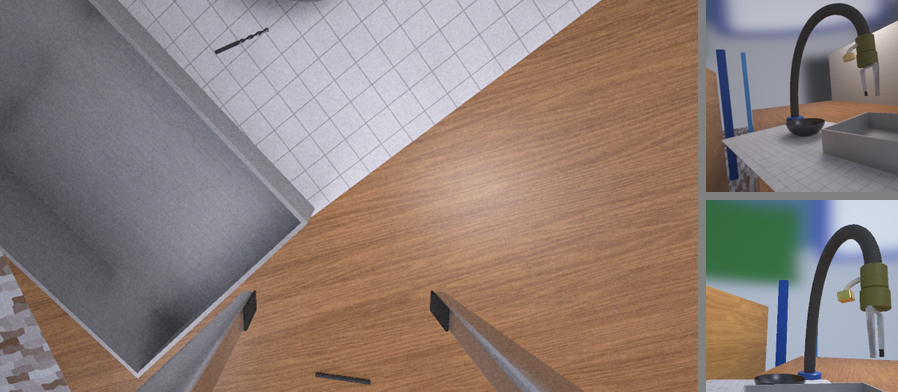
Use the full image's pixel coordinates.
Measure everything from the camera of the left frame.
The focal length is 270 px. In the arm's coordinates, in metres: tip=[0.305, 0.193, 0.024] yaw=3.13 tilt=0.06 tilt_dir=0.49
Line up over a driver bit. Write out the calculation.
Driver bit: at (343, 378)
Where the gripper would land: (340, 238)
Error right in the image ≈ 0.004 m
Error up in the image ≈ -0.144 m
Image right, in the arm's axes = (cos(yaw), sin(yaw)) = (cos(3.13), sin(3.13)) = (-1.000, 0.012)
Image up, in the arm's axes = (-sin(yaw), cos(yaw)) = (-0.012, -1.000)
Move = error right * image right + error up * image up = 0.004 * (-1.000, 0.012) + (-0.144) * (-0.012, -1.000) = (-0.002, 0.144) m
Goal = tip + move = (0.305, 0.193) + (-0.002, 0.144) = (0.303, 0.337) m
Distance to move = sqrt((-0.002)^2 + 0.144^2) = 0.144 m
Lined up to begin with (within 0.02 m)? 0.144 >= 0.02, so no
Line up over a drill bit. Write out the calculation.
Drill bit: at (239, 42)
Where the gripper would land: (340, 238)
Error right in the image ≈ -0.088 m
Error up in the image ≈ 0.171 m
Image right, in the arm's axes = (cos(yaw), sin(yaw)) = (cos(3.13), sin(3.13)) = (-1.000, 0.012)
Image up, in the arm's axes = (-sin(yaw), cos(yaw)) = (-0.012, -1.000)
Move = error right * image right + error up * image up = -0.088 * (-1.000, 0.012) + 0.171 * (-0.012, -1.000) = (0.086, -0.172) m
Goal = tip + move = (0.305, 0.193) + (0.086, -0.172) = (0.391, 0.021) m
Distance to move = sqrt(0.086^2 + (-0.172)^2) = 0.192 m
Lined up to begin with (within 0.02 m)? 0.192 >= 0.02, so no
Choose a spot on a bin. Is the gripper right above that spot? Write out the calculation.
Bin: at (107, 170)
Where the gripper would land: (340, 238)
Error right in the image ≈ -0.220 m
Error up in the image ≈ 0.063 m
Image right, in the arm's axes = (cos(yaw), sin(yaw)) = (cos(3.13), sin(3.13)) = (-1.000, 0.012)
Image up, in the arm's axes = (-sin(yaw), cos(yaw)) = (-0.012, -1.000)
Move = error right * image right + error up * image up = -0.220 * (-1.000, 0.012) + 0.063 * (-0.012, -1.000) = (0.219, -0.066) m
Goal = tip + move = (0.305, 0.193) + (0.219, -0.066) = (0.524, 0.127) m
Distance to move = sqrt(0.219^2 + (-0.066)^2) = 0.229 m
Lined up (within 0.02 m)? 0.229 >= 0.02, so no
